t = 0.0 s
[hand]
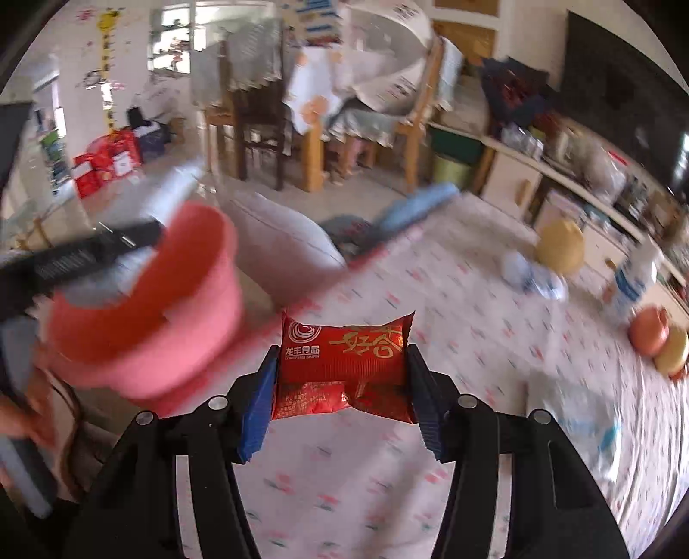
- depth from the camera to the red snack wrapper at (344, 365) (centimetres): 9.6
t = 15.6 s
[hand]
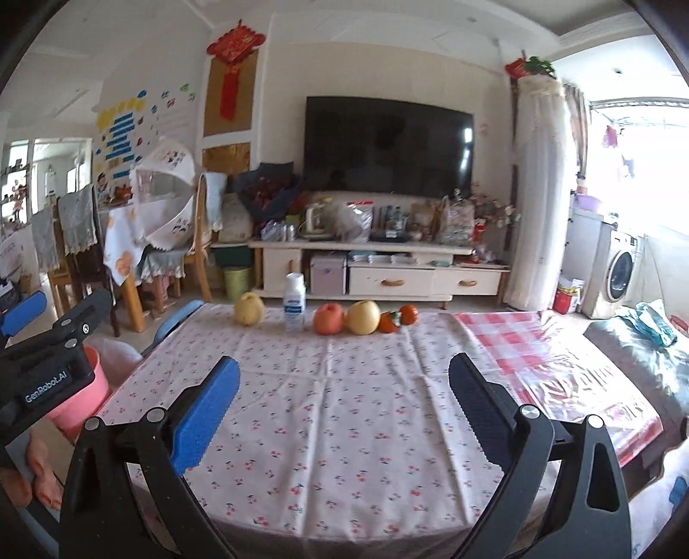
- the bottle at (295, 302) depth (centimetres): 60.2
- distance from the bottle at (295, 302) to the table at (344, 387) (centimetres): 23.8
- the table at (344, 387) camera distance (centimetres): 45.0
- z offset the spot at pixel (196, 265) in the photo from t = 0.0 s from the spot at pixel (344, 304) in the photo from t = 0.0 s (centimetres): 5.8
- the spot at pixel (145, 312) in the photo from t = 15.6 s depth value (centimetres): 146.8
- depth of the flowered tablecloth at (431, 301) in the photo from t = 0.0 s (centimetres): 24.1
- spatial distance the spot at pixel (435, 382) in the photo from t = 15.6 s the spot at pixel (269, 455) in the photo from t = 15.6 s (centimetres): 32.2
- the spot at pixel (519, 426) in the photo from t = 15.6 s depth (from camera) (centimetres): 6.1
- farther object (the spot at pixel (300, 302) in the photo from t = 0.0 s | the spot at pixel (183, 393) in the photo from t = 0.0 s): spot at pixel (300, 302) in the photo from t = 0.0 s
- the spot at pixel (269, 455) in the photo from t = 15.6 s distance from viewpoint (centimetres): 30.0
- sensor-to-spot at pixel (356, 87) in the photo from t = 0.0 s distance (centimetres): 89.7
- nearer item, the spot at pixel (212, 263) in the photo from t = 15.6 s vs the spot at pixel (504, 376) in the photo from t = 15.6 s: spot at pixel (504, 376) in the photo from t = 15.6 s
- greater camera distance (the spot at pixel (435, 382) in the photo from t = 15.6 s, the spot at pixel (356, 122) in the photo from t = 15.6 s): spot at pixel (356, 122) in the photo from t = 15.6 s
